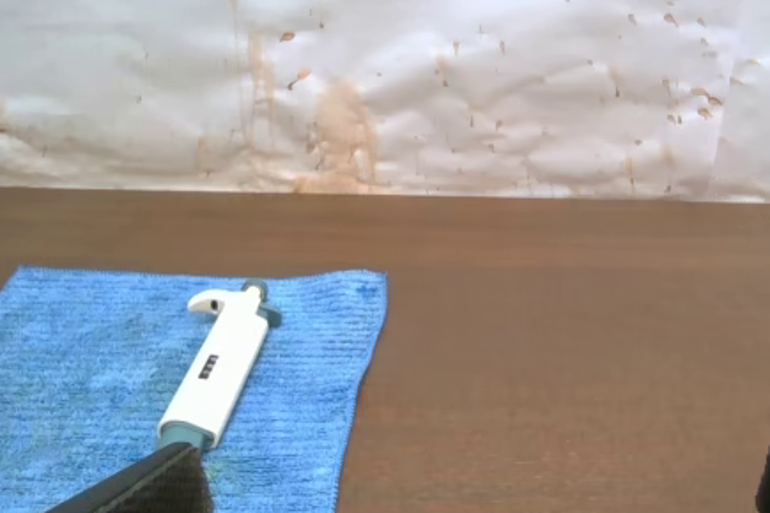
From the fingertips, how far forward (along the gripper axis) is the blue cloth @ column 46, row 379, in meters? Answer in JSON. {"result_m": 0.20}
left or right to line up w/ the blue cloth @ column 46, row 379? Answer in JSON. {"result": "left"}
